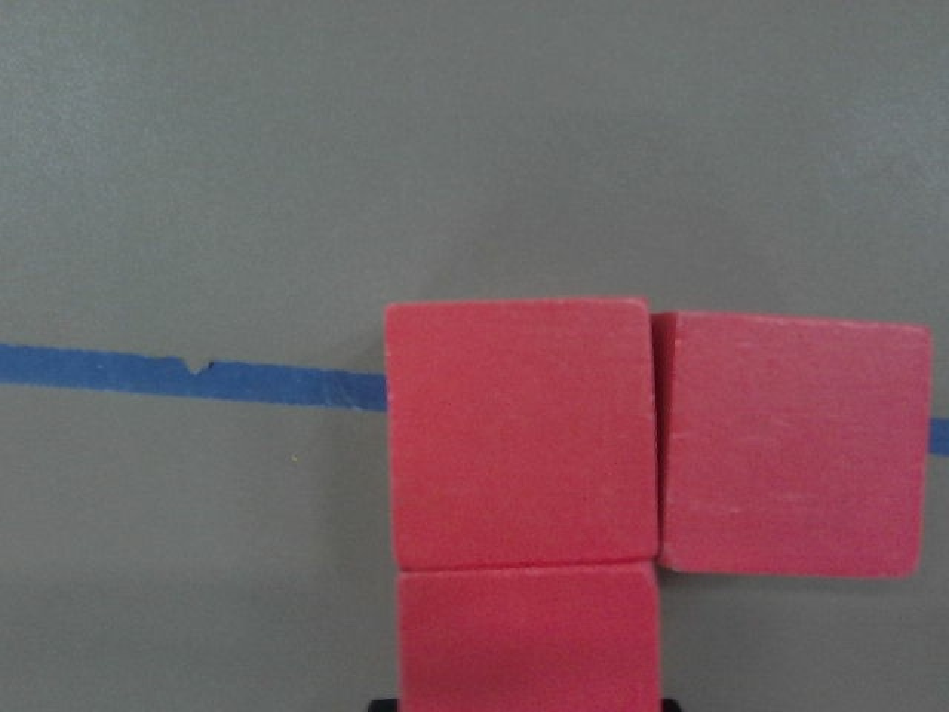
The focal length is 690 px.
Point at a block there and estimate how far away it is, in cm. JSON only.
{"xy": [527, 640], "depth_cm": 13.2}
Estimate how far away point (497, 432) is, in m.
0.13
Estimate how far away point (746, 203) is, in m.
0.18
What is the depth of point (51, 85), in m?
0.17
